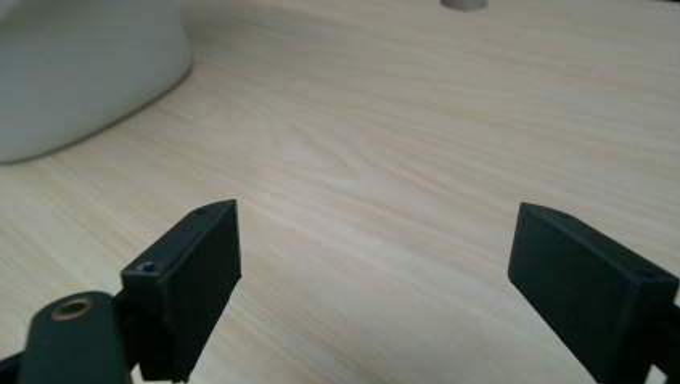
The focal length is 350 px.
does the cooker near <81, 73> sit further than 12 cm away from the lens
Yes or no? yes
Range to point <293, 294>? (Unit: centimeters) Maybe 16.3 cm.
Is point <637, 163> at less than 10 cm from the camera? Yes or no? no
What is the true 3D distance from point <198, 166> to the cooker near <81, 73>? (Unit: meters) About 0.097 m apart.
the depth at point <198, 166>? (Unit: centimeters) Approximately 22.3 cm.
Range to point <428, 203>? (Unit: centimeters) It's roughly 19.4 cm from the lens.
